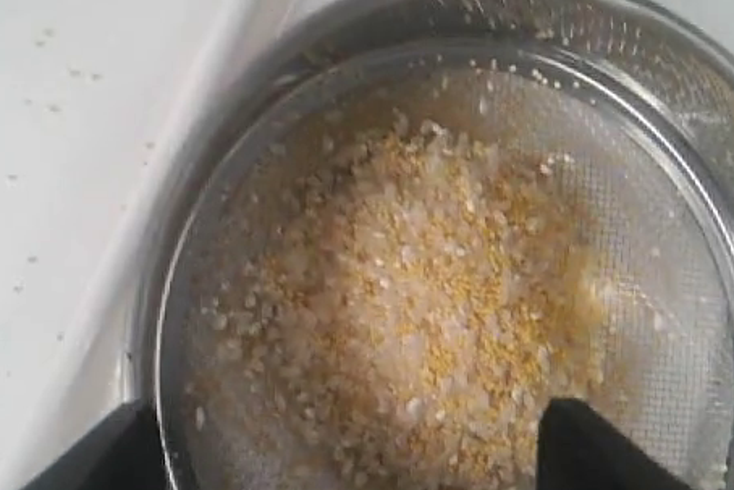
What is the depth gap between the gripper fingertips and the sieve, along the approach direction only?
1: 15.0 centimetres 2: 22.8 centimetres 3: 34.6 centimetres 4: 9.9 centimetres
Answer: 1: 15.0 centimetres
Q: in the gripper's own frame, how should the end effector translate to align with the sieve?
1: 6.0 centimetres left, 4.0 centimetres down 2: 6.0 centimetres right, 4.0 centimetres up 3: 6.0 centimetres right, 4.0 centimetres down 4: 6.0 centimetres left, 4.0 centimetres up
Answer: 2: 6.0 centimetres right, 4.0 centimetres up
